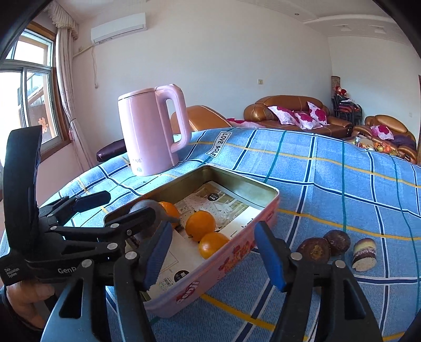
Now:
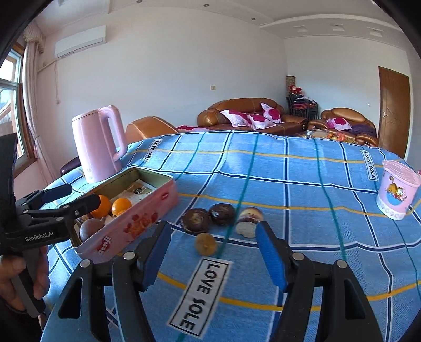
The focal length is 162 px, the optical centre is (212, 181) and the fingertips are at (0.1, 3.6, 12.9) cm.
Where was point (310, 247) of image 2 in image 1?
[401, 280]
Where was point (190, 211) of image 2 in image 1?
[310, 242]
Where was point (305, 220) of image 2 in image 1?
[397, 251]
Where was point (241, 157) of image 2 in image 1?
[331, 168]
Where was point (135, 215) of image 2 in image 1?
[237, 246]
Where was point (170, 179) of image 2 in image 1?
[277, 194]
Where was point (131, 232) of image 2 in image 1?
[225, 267]
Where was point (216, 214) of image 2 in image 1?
[335, 245]
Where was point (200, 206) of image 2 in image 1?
[306, 229]
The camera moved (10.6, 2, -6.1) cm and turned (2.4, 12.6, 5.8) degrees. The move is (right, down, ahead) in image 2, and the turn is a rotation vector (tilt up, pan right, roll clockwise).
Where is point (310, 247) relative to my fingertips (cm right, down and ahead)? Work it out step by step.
In image 1: (401, 280)
Lens distortion: too large to triangulate
Estimated depth ~ 15.8 cm
Right of the camera ~ 12.0 cm
Down from the camera ~ 8.1 cm
From the fingertips = (right, down, depth) - fingertips = (12.0, 8.1, 15.8) - (0.1, 3.6, 12.9) = (11.9, 4.5, 2.9) cm
Would closing now pinch that exact spot? no
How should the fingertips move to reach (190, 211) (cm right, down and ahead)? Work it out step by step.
In image 1: (310, 242)
Lens distortion: too large to triangulate
Estimated depth ~ 21.5 cm
Right of the camera = (x - centre x) * depth / focal length = (190 - 212) * 21.5 / 162 = -2.9 cm
Down from the camera = (y - centre y) * depth / focal length = (211 - 181) * 21.5 / 162 = 4.0 cm
From the fingertips = (right, down, depth) - fingertips = (-2.9, 4.0, 21.5) - (0.1, 3.6, 12.9) = (-3.0, 0.4, 8.6) cm
Would closing now pinch that exact spot? no
